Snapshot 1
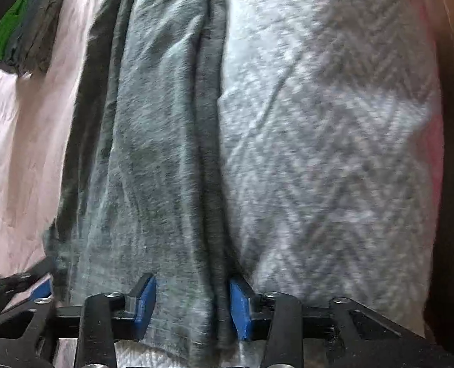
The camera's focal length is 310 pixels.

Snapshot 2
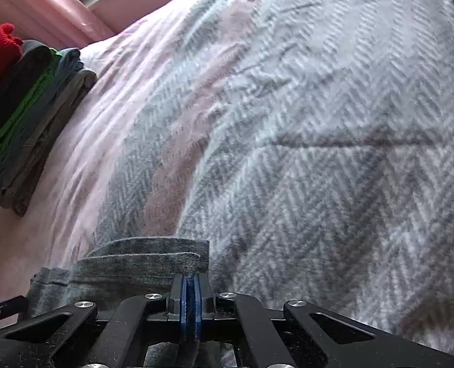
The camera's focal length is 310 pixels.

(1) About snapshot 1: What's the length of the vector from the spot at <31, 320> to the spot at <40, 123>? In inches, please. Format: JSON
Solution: {"result_in": 21.6}
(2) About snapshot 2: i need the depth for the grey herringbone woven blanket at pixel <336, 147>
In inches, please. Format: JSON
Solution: {"result_in": 7.0}
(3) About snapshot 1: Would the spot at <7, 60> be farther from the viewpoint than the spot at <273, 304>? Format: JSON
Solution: {"result": true}
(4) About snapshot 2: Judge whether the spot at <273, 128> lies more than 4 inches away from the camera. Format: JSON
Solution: {"result": true}
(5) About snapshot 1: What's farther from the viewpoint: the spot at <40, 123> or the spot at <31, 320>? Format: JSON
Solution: {"result": "spot at <40, 123>"}
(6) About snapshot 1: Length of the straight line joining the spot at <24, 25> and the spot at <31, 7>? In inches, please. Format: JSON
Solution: {"result_in": 1.5}
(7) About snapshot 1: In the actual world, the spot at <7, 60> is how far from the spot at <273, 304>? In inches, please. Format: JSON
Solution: {"result_in": 25.3}
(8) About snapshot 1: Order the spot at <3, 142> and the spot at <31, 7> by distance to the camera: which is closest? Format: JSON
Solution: {"result": "spot at <31, 7>"}
